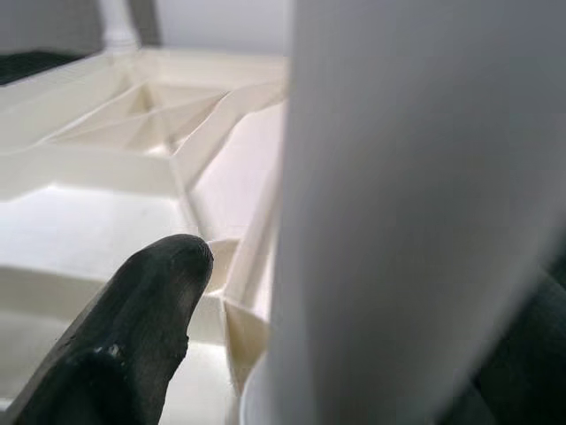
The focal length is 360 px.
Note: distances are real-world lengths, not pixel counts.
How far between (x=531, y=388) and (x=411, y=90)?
0.161 feet

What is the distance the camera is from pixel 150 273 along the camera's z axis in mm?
68

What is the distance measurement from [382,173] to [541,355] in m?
0.038

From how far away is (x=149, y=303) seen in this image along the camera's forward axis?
0.063 meters

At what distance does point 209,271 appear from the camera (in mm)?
88

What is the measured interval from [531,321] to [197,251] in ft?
0.217

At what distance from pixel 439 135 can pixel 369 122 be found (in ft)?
0.041

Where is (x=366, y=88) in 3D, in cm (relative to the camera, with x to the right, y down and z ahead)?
(1.4, -1.9, 6.0)

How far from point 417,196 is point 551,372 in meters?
0.034

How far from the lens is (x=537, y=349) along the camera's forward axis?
56 millimetres

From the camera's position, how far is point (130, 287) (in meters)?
0.064

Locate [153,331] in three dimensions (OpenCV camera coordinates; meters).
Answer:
(-0.022, 0.021, 0.061)

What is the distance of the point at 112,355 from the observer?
5.4 centimetres

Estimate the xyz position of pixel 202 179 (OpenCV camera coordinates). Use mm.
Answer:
(-60, -20, 270)

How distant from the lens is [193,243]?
0.279ft

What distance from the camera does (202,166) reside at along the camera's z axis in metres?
0.290
